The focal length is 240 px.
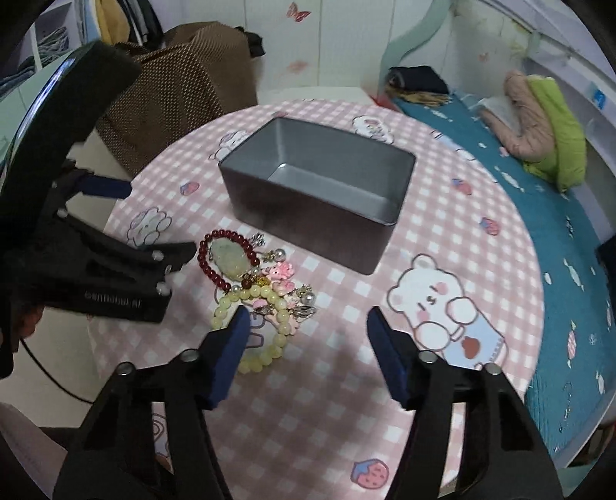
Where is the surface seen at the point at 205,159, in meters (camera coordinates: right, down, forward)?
(-0.139, -0.125, 0.287)

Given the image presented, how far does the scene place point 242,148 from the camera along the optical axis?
7.52 inches

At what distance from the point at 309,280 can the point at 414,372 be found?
0.428ft

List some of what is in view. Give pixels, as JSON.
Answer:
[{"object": "yellow bracelet", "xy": [276, 338]}, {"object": "red bracelet", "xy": [203, 261]}, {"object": "teal cover", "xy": [558, 215]}, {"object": "box", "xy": [323, 192]}]

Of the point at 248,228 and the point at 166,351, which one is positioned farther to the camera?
the point at 248,228

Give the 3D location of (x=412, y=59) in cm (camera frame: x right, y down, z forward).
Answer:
(62.6, -113.9, 96.6)

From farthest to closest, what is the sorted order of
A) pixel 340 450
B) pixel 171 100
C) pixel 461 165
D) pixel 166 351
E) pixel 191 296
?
pixel 171 100, pixel 461 165, pixel 191 296, pixel 166 351, pixel 340 450

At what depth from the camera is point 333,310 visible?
0.179 meters

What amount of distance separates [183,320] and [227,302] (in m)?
0.044

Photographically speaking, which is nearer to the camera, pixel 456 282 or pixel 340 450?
pixel 340 450

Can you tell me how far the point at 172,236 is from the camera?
0.219m

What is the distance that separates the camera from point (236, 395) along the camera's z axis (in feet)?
0.472

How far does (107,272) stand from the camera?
75 mm

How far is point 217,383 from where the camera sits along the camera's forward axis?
0.215 feet

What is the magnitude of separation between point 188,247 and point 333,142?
0.160 m

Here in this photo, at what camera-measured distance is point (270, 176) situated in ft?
0.850

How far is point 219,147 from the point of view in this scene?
300mm

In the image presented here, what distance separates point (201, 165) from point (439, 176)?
0.315m
